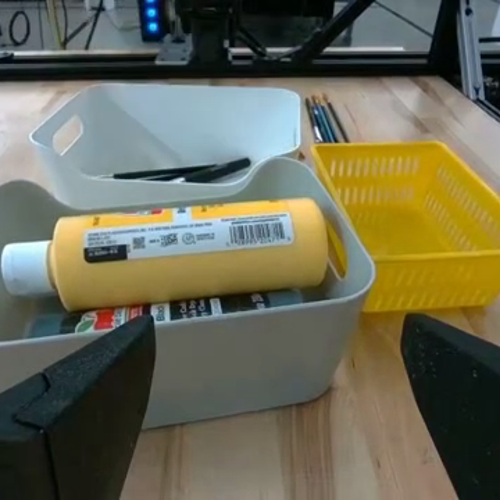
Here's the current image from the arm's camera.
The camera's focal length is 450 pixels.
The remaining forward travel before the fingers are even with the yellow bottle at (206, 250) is 11.4 centimeters.
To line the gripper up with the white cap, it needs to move 11.9 centimeters to the left.
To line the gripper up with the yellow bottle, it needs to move 2.7 centimeters to the left.
